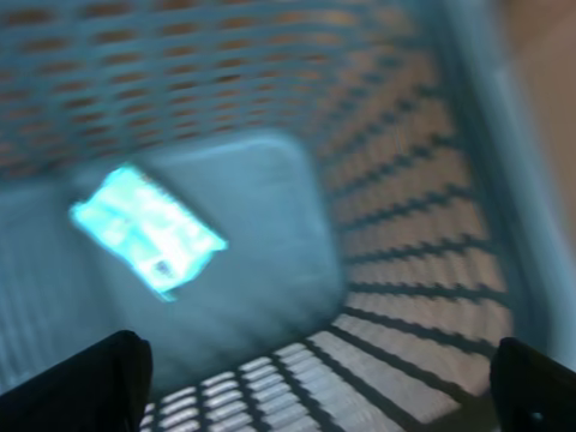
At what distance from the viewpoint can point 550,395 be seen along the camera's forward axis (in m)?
0.070

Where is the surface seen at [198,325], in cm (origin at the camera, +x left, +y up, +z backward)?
(8.6, -10.7, -38.7)

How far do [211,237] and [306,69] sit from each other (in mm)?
178

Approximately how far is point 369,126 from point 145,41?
18.2 centimetres

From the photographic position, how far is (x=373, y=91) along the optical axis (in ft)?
1.014

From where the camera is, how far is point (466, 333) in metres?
0.265

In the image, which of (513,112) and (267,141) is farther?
(267,141)

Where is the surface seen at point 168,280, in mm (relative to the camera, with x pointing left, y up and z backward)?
(109, -59, -367)

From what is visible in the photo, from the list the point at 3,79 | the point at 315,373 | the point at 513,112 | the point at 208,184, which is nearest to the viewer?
the point at 513,112

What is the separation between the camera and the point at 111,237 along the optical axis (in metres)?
0.359

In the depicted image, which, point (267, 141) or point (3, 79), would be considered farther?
point (267, 141)

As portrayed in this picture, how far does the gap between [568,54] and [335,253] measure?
435 mm

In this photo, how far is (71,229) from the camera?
14.71 inches

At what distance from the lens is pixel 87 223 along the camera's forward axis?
359 millimetres

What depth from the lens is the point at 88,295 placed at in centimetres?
36.9

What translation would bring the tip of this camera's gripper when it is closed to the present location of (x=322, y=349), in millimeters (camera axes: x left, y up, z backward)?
(-26, -92, -271)

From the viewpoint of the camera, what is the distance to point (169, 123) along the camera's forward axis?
1.133ft

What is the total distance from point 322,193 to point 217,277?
14.3 centimetres

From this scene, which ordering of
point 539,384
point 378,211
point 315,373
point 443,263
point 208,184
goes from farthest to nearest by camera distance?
point 208,184, point 378,211, point 315,373, point 443,263, point 539,384

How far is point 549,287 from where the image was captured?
20.5 cm

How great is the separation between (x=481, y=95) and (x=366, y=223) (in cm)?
17.8

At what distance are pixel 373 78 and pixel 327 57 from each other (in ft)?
0.132

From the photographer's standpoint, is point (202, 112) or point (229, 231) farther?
point (229, 231)

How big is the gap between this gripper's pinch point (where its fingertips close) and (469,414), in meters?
0.172

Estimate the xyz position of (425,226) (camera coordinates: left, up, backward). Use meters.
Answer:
(-0.107, -0.008, -0.296)

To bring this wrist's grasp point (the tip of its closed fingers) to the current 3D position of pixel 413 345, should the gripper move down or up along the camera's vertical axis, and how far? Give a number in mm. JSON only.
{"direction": "down", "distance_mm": 68}

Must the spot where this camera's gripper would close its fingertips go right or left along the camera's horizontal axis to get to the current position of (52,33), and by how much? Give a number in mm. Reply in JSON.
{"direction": "left", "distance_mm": 127}
